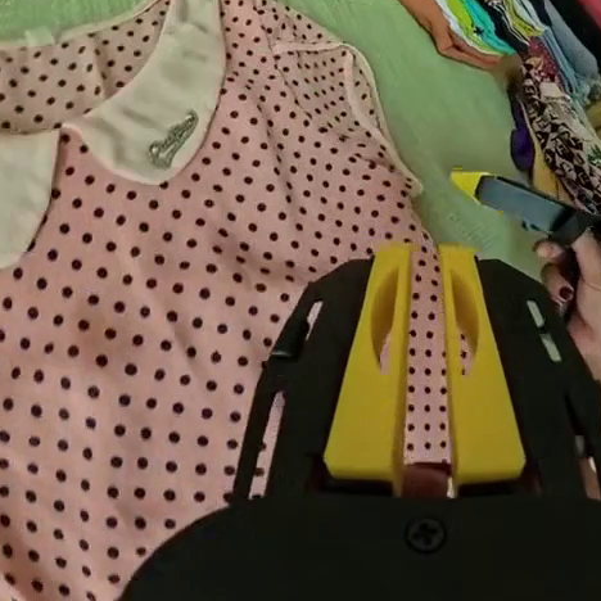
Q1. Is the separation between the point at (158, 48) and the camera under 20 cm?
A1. no

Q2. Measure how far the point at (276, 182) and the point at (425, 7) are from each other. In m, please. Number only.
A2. 0.72

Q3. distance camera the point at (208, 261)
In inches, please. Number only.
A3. 14

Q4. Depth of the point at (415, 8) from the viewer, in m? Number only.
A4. 0.70

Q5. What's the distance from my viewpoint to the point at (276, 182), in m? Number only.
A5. 0.41

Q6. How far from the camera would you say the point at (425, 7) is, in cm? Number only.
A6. 68

